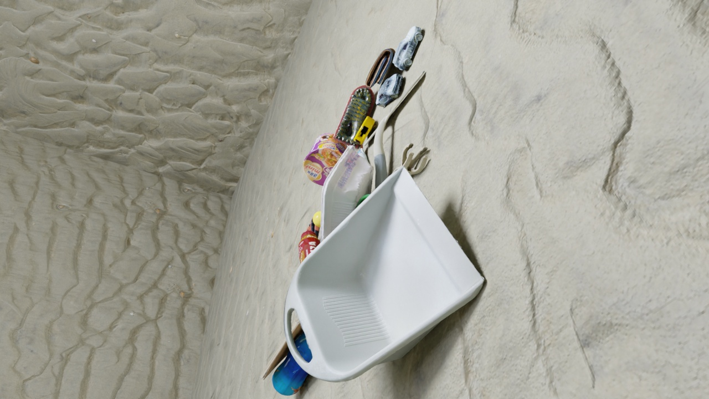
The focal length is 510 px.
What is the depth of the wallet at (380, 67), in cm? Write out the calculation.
Opposite edges: (389, 48), (371, 87)
True size ≈ 9.3 cm
Apparent size = √((389 - 371)² + (87 - 48)²) = 43 px
Distance = focal length · true size / apparent size = 510 · 9.3 / 43 = 110.3 cm
